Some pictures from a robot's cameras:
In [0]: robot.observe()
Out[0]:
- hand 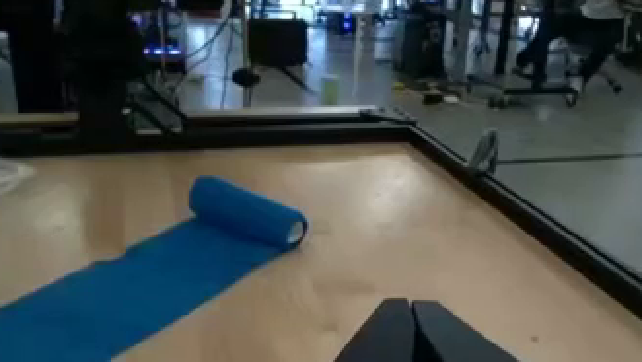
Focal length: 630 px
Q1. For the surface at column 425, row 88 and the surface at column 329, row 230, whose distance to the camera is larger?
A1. the surface at column 425, row 88

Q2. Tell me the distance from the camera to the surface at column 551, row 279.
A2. about 0.48 m

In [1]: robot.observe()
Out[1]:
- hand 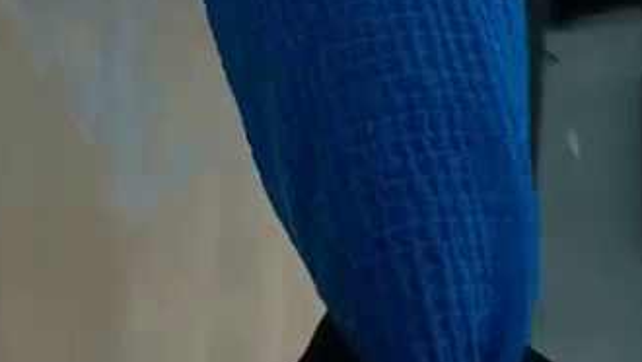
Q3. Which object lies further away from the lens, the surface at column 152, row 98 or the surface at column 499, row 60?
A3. the surface at column 152, row 98

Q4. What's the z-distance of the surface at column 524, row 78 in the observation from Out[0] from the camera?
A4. about 4.82 m

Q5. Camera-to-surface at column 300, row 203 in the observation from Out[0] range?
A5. about 0.60 m

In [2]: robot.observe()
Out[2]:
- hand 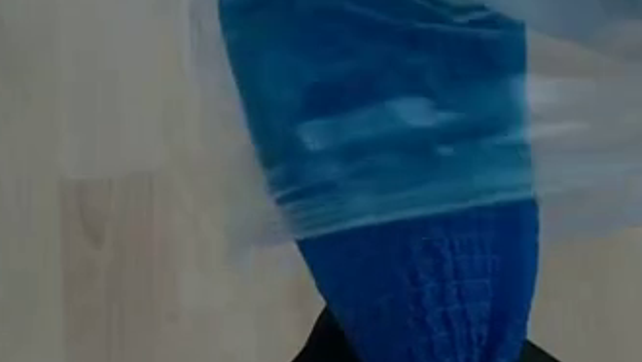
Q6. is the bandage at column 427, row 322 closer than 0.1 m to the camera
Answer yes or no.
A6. yes

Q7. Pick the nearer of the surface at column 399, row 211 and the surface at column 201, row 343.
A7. the surface at column 399, row 211

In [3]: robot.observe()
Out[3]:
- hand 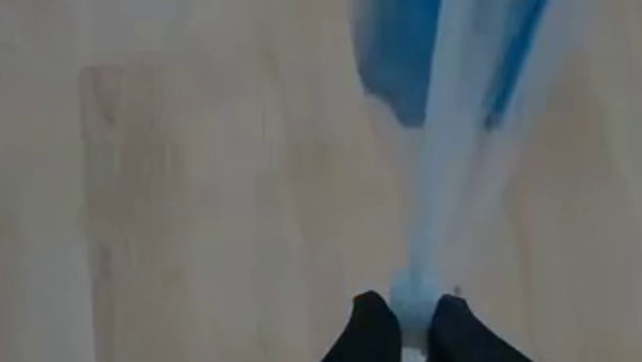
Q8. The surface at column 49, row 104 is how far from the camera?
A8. about 0.28 m

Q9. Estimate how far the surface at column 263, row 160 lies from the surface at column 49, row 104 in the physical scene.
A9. about 0.10 m

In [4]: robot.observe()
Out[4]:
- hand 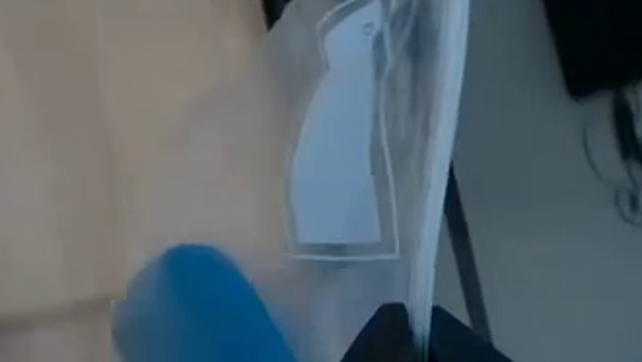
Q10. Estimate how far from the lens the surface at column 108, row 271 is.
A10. about 0.37 m

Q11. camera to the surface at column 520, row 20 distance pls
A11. about 2.01 m

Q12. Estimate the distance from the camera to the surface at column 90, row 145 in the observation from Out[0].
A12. about 0.71 m

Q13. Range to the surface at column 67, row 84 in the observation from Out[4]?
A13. about 0.37 m

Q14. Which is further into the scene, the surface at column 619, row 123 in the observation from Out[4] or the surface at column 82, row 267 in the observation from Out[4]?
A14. the surface at column 619, row 123 in the observation from Out[4]

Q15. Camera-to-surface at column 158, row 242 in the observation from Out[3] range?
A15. about 0.26 m

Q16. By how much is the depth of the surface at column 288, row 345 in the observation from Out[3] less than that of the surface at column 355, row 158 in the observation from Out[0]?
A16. 0.48 m

